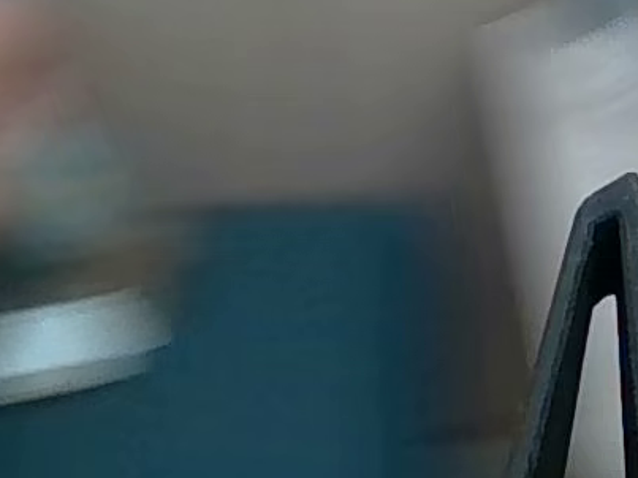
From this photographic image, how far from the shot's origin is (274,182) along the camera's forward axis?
1634 millimetres

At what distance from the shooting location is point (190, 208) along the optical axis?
1657mm

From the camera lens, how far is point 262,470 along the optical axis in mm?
1002

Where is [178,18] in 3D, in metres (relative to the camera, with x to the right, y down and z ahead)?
(-0.190, -0.311, 1.533)

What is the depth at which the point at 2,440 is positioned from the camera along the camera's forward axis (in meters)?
1.095

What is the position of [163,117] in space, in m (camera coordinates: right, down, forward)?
(-0.218, -0.177, 1.598)

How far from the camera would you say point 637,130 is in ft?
3.027

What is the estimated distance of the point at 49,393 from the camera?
3.833 feet

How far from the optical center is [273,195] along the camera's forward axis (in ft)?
5.398

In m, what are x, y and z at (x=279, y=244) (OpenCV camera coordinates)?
(-0.050, 0.009, 1.485)

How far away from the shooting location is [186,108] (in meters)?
1.591

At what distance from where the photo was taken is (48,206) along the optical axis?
4.118 ft
